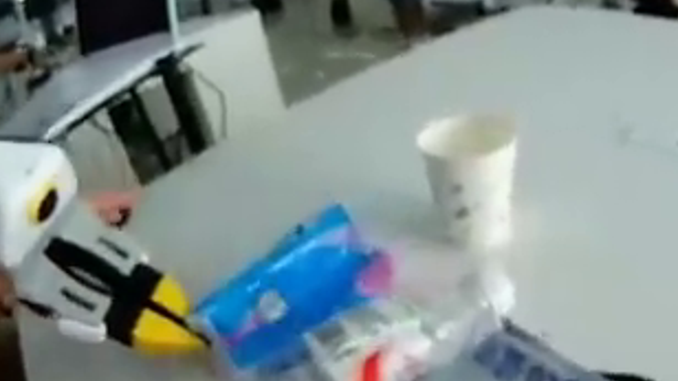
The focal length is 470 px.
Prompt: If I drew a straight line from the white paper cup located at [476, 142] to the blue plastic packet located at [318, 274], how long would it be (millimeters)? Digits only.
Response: 155

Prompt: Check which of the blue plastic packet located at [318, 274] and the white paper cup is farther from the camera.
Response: white paper cup

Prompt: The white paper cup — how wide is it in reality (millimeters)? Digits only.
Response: 56

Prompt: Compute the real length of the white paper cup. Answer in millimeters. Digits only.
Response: 99

